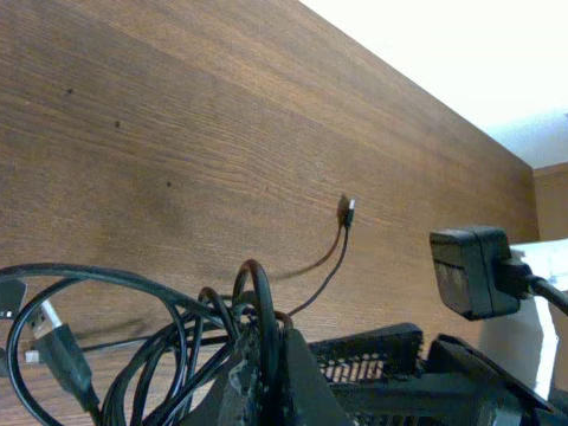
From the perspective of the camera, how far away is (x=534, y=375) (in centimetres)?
16.6

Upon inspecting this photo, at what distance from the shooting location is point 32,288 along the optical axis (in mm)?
241

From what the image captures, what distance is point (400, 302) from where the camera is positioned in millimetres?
489

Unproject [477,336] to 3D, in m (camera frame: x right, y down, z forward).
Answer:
(0.304, 0.195, 0.603)

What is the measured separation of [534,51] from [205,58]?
45.5 cm

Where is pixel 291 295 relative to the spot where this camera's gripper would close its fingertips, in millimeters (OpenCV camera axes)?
(9, 47, 283)

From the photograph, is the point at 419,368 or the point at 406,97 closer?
the point at 419,368

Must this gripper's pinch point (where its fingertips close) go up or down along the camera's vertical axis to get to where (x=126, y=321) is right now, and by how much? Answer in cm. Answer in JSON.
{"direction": "down", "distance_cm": 4.4}

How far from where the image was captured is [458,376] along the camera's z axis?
158 millimetres

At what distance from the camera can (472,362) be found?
17.5 centimetres

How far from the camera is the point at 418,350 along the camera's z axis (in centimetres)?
21.6

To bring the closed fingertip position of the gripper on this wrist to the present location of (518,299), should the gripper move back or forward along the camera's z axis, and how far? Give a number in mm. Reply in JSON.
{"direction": "forward", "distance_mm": 77}

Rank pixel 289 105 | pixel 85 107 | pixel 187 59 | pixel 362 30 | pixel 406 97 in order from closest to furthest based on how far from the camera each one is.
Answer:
1. pixel 85 107
2. pixel 187 59
3. pixel 289 105
4. pixel 362 30
5. pixel 406 97

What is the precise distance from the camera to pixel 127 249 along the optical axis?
0.934ft

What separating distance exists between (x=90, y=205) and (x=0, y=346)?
10.2cm

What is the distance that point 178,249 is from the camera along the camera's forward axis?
0.31m

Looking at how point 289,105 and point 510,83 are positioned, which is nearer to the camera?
point 289,105

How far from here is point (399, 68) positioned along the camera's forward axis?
57.5cm

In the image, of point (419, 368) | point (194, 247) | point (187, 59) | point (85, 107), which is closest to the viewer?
point (419, 368)

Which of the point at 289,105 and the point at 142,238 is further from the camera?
the point at 289,105

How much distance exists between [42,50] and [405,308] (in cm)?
46.3

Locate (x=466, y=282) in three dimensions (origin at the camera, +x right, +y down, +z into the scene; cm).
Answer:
(8.5, 3.2, 17.9)

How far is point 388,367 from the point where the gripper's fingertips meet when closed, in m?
0.14

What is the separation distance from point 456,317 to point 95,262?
0.51 meters

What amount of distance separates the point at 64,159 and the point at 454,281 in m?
0.26

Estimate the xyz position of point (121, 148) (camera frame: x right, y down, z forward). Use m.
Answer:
(-0.125, -0.050, 0.293)

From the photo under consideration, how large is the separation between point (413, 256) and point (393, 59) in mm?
284
